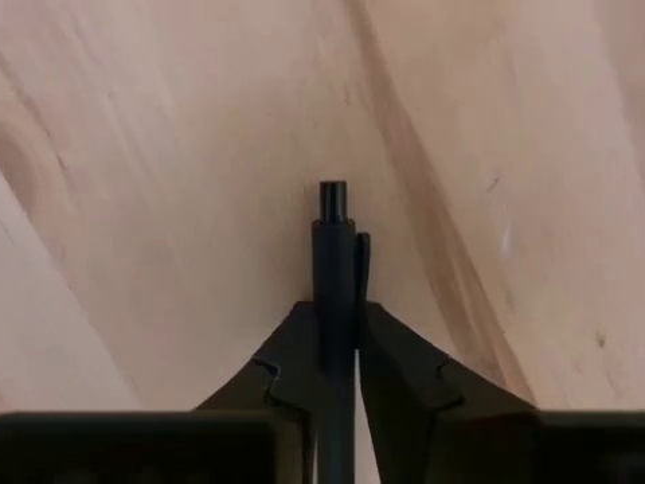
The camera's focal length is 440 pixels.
### What depth does the camera see the black pen at column 332, row 256 at? Measure in cm.
9.2 centimeters

### What distance is pixel column 485, row 272 from the camera at? Measure in cm.
10.2 centimeters

### Give me the range from the camera to pixel column 344, row 463. Measure in cm.
10.2 centimeters

### quick q: pixel column 578, row 360 under 5 centimeters from the cam? Return a boolean.
false

### Estimate the camera's range to pixel column 475, row 313. Measure in cm.
10.4 centimeters

### Does pixel column 364, row 339 lie beyond 5 centimeters of the camera? Return a boolean.
true

### Report the depth value at pixel column 457, row 335. Measure in cm.
10.5 centimeters

